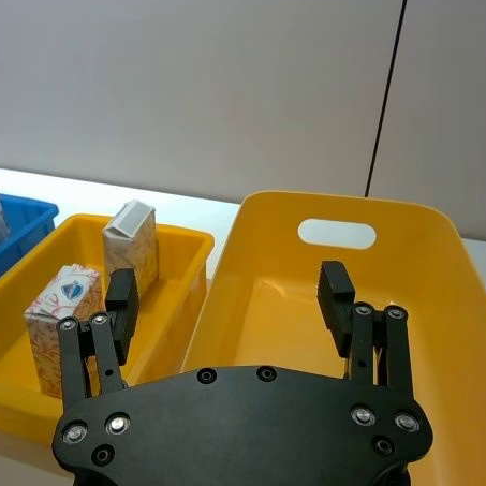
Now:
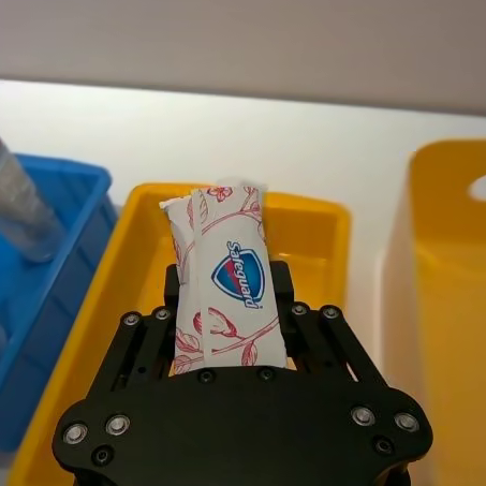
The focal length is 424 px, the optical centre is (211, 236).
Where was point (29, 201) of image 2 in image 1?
out of view
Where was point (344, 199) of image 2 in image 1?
hidden
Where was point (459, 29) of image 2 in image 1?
[313, 154]
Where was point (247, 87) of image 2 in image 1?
[179, 186]
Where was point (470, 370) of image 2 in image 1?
[291, 357]
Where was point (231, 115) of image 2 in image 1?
[164, 202]
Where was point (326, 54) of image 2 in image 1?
[231, 165]
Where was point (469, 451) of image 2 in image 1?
hidden
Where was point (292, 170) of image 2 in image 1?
hidden
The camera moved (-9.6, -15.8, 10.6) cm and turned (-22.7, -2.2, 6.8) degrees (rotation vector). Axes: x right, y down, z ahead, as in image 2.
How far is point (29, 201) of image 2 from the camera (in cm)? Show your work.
In image 1: out of view, so can't triangulate
Depth by eye ≈ 35.6 cm
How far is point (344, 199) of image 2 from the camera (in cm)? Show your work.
In image 1: hidden, so can't triangulate
Depth by eye ≈ 41.7 cm
